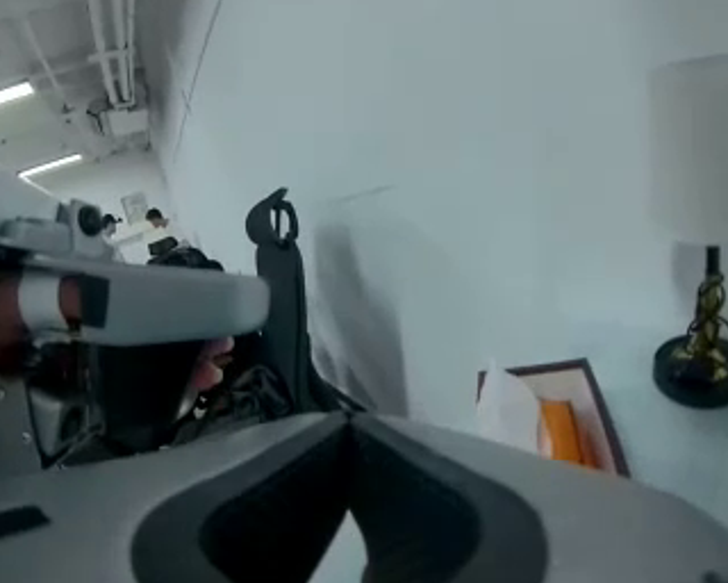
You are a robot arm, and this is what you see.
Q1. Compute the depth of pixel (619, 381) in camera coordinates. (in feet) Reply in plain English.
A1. The z-distance from the camera to pixel (619, 381) is 1.5 feet.

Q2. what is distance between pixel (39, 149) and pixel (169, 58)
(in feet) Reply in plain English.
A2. Measured in 3D, the distance from pixel (39, 149) to pixel (169, 58) is 9.0 feet.

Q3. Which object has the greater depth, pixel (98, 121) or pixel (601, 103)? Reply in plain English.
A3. Between pixel (98, 121) and pixel (601, 103), the one lying at greater depth is pixel (98, 121).

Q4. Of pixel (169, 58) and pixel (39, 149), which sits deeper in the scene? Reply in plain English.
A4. Checking pixel (169, 58) against pixel (39, 149), the farther from the camera turns out to be pixel (39, 149).

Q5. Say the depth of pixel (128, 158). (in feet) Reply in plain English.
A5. In camera coordinates, pixel (128, 158) has a depth of 13.9 feet.

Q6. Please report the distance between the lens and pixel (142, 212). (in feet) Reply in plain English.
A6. Looking through the camera, pixel (142, 212) is about 15.0 feet away.

